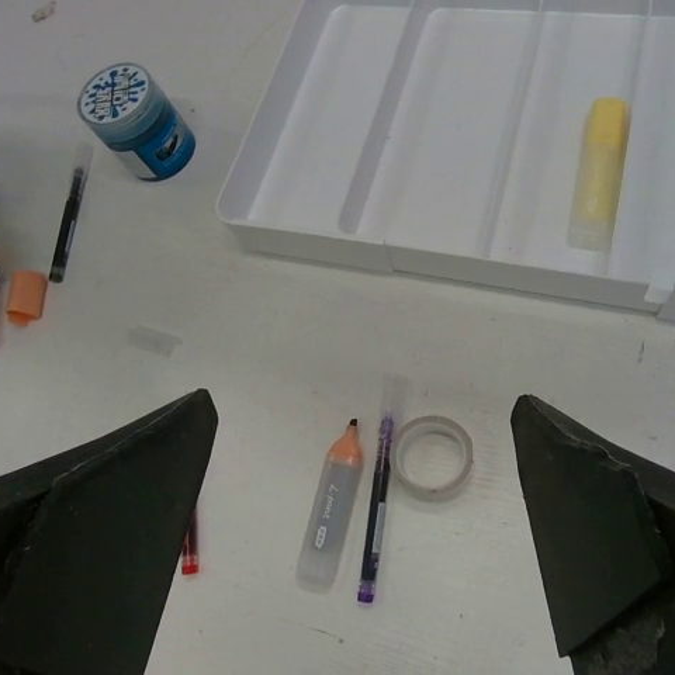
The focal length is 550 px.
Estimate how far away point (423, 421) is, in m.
0.346
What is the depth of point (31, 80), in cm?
56.1
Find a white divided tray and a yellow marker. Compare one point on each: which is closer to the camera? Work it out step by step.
White divided tray: pixel (411, 144), depth ≈ 43.9 cm
Yellow marker: pixel (599, 182), depth ≈ 37.8 cm
Compare the depths: 37.8 < 43.9
Closer to the camera: yellow marker
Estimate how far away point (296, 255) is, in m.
0.419
